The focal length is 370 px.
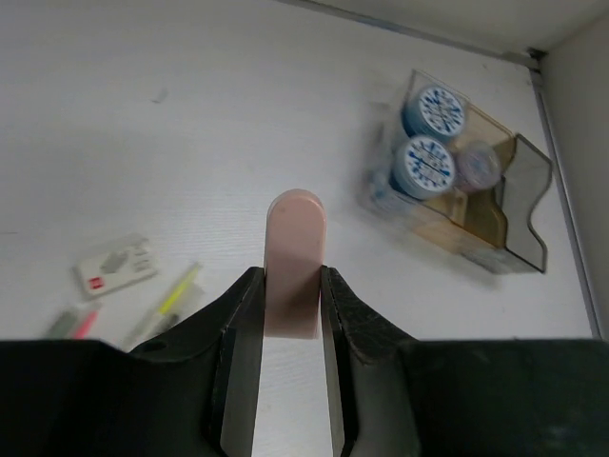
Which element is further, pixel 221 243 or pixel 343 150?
pixel 343 150

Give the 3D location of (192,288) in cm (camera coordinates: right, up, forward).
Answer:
(-10.1, -4.8, 32.8)

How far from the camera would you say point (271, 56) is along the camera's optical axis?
0.413 m

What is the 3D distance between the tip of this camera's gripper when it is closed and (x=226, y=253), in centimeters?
20.9

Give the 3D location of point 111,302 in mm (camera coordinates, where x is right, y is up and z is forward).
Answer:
(-158, -55, 300)

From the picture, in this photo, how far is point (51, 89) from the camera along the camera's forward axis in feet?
1.029

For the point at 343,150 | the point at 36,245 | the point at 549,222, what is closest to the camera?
the point at 36,245

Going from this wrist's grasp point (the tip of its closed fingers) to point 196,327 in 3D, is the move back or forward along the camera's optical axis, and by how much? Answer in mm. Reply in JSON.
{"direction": "back", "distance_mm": 64}

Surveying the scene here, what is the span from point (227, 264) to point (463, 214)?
308 millimetres

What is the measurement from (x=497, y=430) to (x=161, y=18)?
1.447 feet

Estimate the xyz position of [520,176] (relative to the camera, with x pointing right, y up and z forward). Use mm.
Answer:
(299, 81, 519)

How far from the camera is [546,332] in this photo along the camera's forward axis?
509mm

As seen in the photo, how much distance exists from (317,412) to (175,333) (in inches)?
12.21

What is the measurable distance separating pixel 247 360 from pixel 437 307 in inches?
14.95

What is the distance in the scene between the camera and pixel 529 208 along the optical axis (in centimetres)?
48.6

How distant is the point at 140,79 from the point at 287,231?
0.291 m

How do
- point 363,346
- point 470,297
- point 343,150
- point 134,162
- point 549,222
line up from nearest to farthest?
1. point 363,346
2. point 134,162
3. point 343,150
4. point 470,297
5. point 549,222

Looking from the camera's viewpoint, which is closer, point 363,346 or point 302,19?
point 363,346

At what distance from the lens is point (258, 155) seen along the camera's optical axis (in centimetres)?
38.1

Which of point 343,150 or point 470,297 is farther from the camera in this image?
point 470,297

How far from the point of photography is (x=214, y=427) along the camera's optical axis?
0.068 m

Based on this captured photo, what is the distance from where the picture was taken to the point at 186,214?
0.339 meters

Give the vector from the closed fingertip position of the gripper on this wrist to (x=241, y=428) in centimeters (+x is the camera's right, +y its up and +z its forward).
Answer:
(-1.1, -3.3, -5.7)

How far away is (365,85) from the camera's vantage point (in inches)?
18.22

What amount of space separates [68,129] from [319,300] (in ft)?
0.945

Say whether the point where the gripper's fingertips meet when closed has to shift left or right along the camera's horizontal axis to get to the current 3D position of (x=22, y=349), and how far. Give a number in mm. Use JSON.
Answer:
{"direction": "left", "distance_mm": 20}

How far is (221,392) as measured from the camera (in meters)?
0.072
